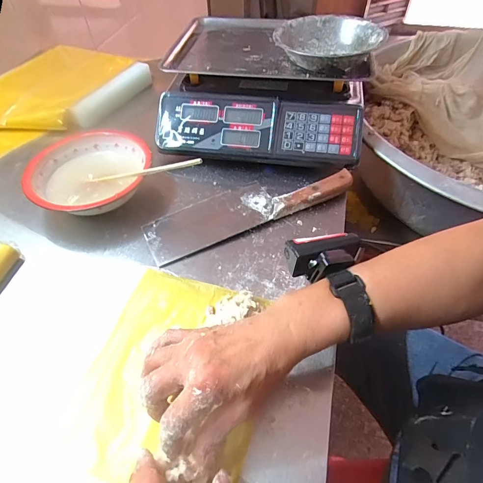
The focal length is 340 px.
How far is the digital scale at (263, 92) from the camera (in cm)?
59.0
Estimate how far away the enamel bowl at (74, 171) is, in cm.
49.2
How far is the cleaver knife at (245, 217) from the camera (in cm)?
47.7
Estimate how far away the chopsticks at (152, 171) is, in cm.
45.3
